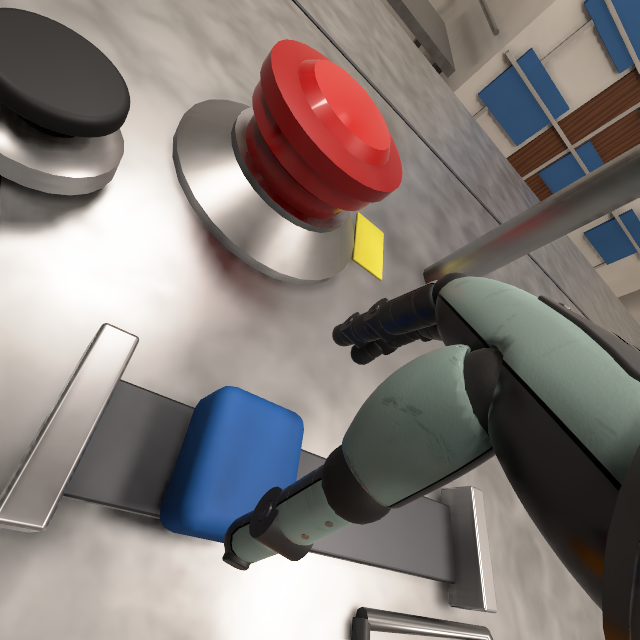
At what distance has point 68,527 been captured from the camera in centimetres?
14.5

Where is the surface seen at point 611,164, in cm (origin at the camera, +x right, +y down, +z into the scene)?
(24.2, -12.9, 31.1)

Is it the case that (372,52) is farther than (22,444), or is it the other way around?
(372,52)

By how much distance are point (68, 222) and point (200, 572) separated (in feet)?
0.59

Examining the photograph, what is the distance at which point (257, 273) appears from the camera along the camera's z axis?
26.3cm

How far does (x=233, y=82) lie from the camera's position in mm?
338

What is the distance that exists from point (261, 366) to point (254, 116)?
0.555 feet

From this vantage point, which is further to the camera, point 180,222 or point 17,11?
point 180,222

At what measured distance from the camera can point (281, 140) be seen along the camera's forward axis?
0.23m

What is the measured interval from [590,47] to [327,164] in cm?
195.4

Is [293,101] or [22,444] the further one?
[293,101]

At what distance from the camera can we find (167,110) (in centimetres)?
27.0

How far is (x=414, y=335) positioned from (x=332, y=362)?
0.12 metres

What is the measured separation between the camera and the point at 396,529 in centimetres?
24.2

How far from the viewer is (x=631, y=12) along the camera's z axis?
1392 millimetres

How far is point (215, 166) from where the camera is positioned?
25.0 centimetres

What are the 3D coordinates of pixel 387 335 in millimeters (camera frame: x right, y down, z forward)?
(27, 6, 150)

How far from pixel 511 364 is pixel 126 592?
17.0 cm

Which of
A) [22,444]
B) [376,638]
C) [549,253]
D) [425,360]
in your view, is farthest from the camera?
[549,253]

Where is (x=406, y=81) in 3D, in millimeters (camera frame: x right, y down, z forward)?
(167, -459, 720)

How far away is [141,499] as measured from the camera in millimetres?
157

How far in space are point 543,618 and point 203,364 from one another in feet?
1.19

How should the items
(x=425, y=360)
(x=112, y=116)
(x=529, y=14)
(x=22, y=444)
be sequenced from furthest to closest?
(x=529, y=14) > (x=112, y=116) > (x=22, y=444) > (x=425, y=360)
